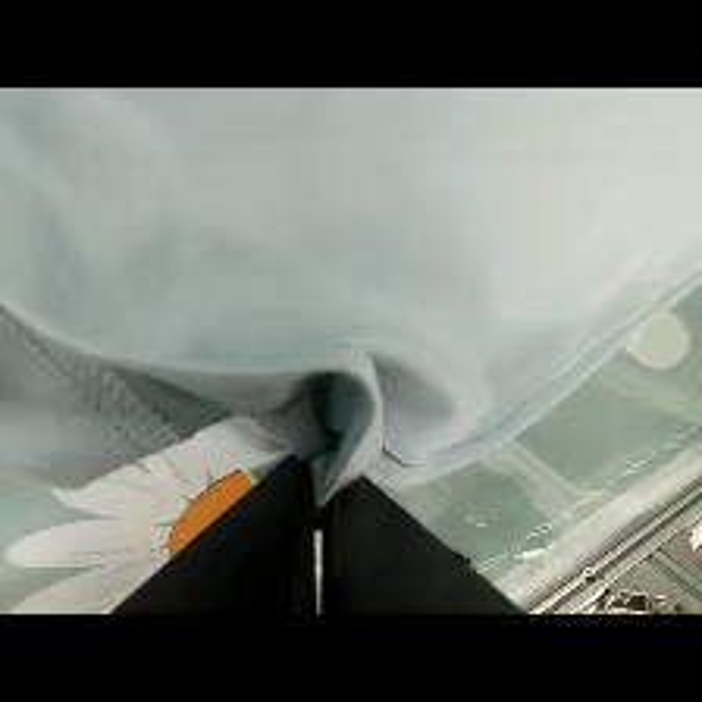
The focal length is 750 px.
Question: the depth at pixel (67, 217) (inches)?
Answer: 5.5 in from the camera.

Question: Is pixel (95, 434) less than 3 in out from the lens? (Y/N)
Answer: N

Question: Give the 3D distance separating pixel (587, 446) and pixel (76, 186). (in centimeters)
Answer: Approximately 27.7 cm.

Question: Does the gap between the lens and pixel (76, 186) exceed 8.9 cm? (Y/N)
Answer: Y

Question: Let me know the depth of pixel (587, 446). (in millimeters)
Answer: Depth: 347 mm.

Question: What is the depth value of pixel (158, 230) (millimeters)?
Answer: Pixel (158, 230) sits about 153 mm away.

